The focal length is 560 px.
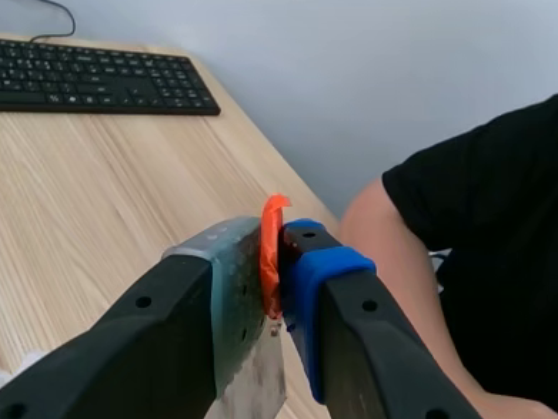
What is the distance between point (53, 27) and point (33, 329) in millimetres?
577

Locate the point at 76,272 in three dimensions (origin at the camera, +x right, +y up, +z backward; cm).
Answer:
(-16.9, -5.4, -48.1)

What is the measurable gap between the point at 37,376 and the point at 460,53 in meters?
0.82

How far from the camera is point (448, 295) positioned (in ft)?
2.10

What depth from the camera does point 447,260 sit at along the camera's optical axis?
0.65 metres

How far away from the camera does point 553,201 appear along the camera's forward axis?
52.2 cm

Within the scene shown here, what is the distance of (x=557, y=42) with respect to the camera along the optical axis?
0.76 meters

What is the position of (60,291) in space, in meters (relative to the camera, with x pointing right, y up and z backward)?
(-0.175, -0.066, -0.461)

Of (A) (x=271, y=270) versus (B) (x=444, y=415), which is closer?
(B) (x=444, y=415)

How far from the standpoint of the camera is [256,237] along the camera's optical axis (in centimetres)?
12.2

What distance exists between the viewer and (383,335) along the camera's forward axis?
79 millimetres

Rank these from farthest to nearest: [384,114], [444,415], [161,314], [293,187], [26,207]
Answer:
[384,114]
[293,187]
[26,207]
[161,314]
[444,415]

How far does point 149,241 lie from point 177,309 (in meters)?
0.46

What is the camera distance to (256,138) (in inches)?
29.50

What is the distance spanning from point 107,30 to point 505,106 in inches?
23.84

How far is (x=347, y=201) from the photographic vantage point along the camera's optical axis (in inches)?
38.42

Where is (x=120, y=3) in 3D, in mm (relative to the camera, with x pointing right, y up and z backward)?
(-223, 293, -819)

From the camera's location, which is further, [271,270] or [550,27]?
[550,27]

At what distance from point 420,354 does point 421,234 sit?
20.74 inches

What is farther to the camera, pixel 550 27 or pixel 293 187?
pixel 550 27

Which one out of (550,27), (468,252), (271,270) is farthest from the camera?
(550,27)

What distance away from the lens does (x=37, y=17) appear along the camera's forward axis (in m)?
0.85

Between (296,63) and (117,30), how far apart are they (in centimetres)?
26.5
